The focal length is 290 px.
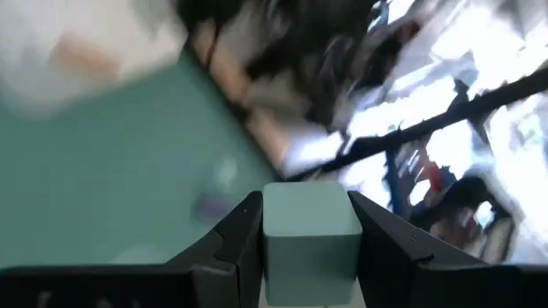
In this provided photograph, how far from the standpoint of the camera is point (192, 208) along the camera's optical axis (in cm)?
39.8

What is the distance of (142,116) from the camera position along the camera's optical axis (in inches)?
15.01

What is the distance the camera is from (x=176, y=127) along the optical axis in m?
0.428

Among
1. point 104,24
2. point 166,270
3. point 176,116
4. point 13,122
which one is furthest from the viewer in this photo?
point 176,116

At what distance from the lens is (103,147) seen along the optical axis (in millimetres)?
321

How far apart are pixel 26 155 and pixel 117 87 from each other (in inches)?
5.49

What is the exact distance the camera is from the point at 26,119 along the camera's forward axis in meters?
0.267

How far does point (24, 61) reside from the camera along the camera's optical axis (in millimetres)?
241

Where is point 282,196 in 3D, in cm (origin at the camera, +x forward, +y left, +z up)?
(10.0, -0.3, -1.5)

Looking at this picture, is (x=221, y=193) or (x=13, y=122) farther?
(x=221, y=193)

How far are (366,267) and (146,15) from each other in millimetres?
421

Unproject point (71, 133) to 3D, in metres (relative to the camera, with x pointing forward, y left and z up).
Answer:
(0.296, 0.210, 0.021)

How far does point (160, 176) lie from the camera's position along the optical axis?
371mm

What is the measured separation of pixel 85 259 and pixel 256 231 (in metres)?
0.265

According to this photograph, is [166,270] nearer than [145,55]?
Yes

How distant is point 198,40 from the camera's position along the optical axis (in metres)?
0.522

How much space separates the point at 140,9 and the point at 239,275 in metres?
0.423

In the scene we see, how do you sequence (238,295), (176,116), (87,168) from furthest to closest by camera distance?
1. (176,116)
2. (87,168)
3. (238,295)

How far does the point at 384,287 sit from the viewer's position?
7.1 centimetres

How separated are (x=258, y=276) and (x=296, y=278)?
15mm

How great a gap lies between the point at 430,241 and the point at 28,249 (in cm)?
29.7

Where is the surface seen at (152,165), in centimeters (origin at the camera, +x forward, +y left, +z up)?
(36.7, 15.6, -1.5)

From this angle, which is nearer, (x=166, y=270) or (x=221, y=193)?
(x=166, y=270)
